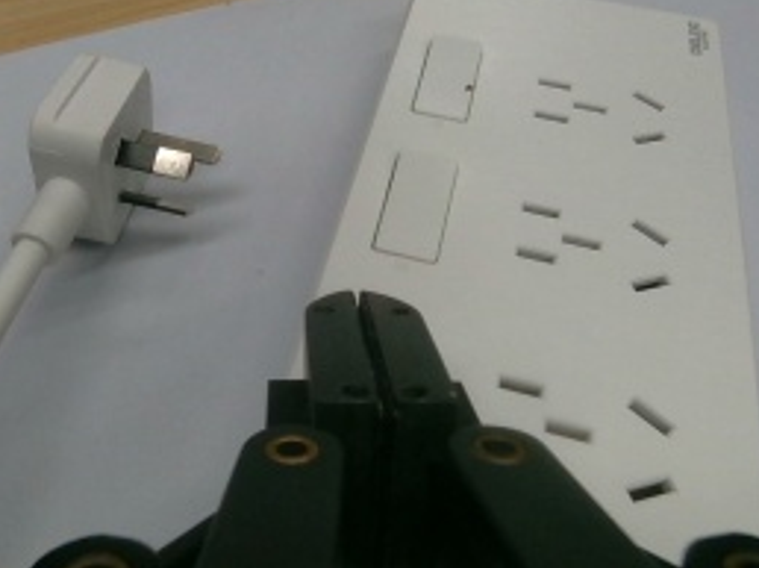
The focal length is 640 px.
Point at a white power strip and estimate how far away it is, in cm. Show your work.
Location: (539, 216)
Opposite edges: (325, 291), (740, 248)
Apparent size = √((740 − 325)² + (291 − 248)²) = 417 px
True size ≈ 9.0 cm
Depth = focal length × true size / apparent size = 640 × 9.0 / 417 = 13.8 cm
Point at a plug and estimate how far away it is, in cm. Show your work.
Location: (98, 145)
Opposite edges: (32, 123), (174, 213)
Apparent size = √((174 − 32)² + (213 − 123)²) = 168 px
True size ≈ 3.7 cm
Depth = focal length × true size / apparent size = 640 × 3.7 / 168 = 14.1 cm
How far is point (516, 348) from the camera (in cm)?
12.2
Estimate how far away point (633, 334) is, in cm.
12.4
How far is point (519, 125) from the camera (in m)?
0.154
